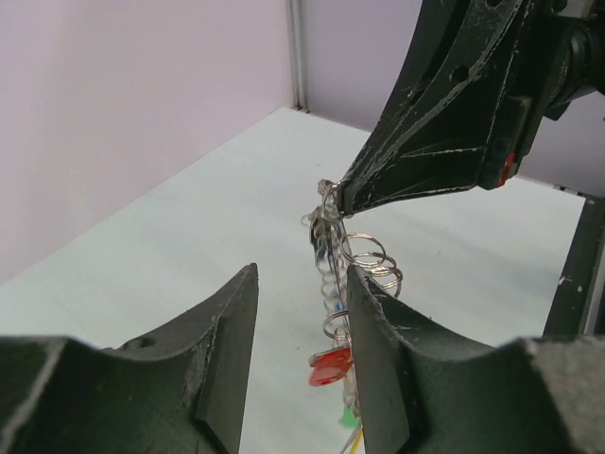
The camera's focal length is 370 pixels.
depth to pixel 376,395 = 3 in
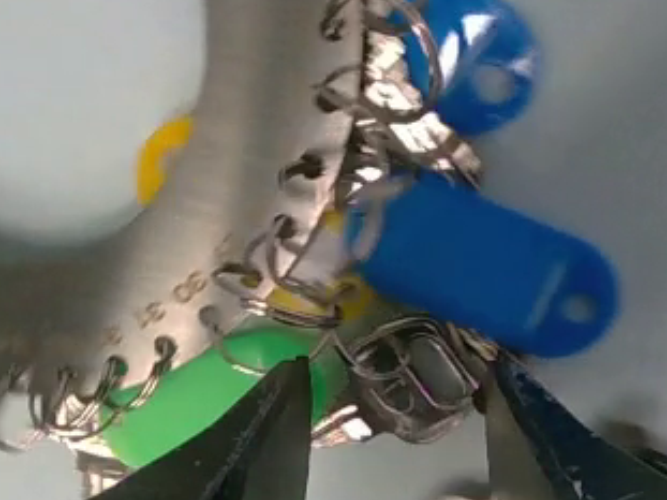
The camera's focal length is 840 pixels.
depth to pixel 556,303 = 6 in
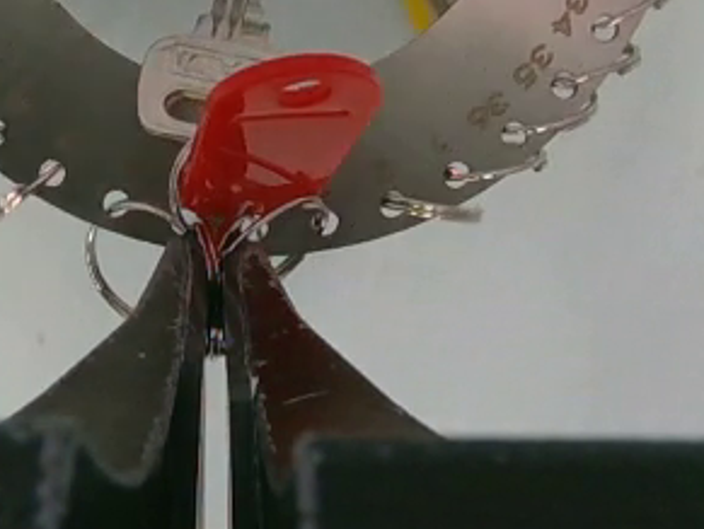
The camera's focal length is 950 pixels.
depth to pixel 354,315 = 8 in
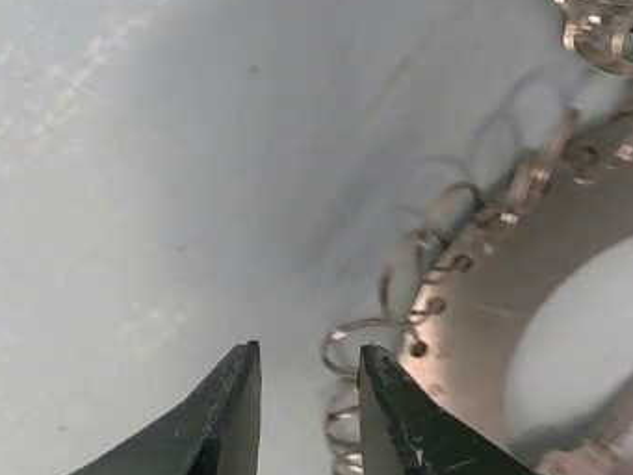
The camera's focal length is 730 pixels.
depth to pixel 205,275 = 6 in
